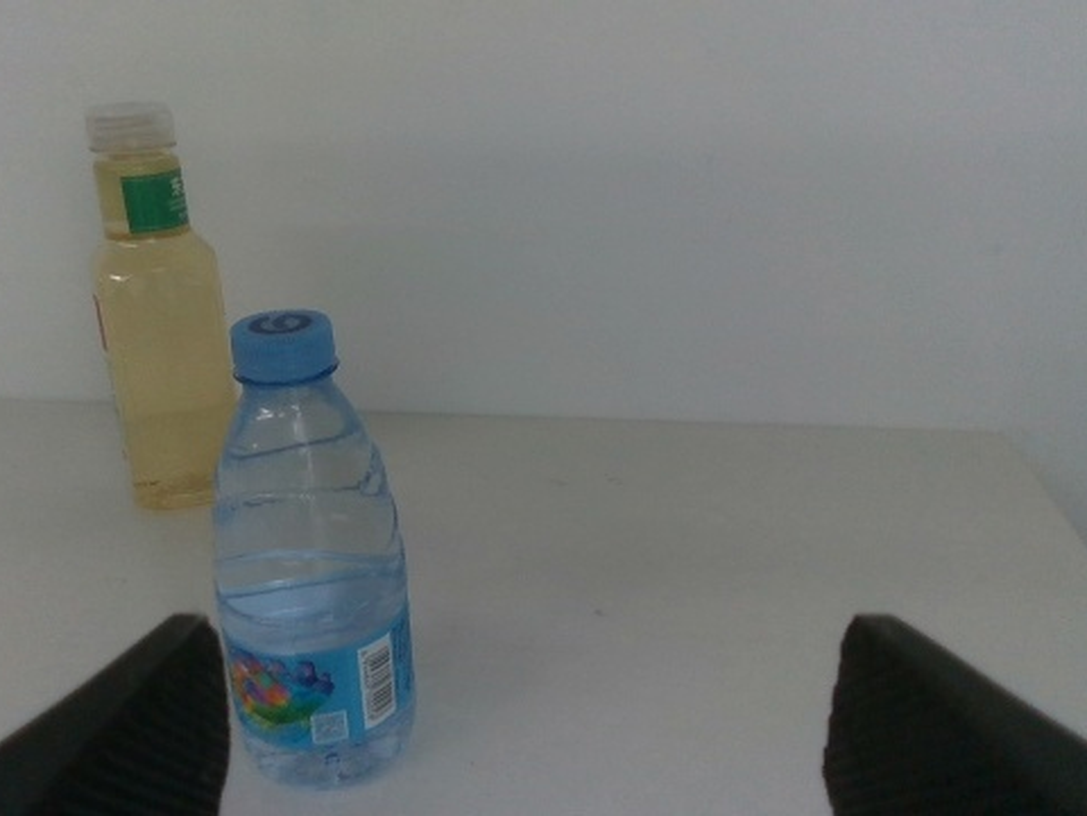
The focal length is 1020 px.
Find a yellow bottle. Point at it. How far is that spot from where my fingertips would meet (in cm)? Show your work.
Where the fingertips would meet: pixel (535, 679), depth: about 11.9 cm
Yellow bottle: pixel (157, 307), depth: about 50.8 cm
Ahead = object depth - fingertip depth = 50.8 - 11.9 = 38.9 cm
Right of the fingertips: about -16.5 cm
Down from the fingertips: about -8.1 cm
Straight-line distance = sqrt(ahead^2 + right^2 + down^2) = sqrt(38.9^2 + (-16.5)^2 + (-8.1)^2) = 43.0 cm
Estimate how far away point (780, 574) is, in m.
0.480
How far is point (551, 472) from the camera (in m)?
0.582
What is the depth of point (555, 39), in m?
0.566
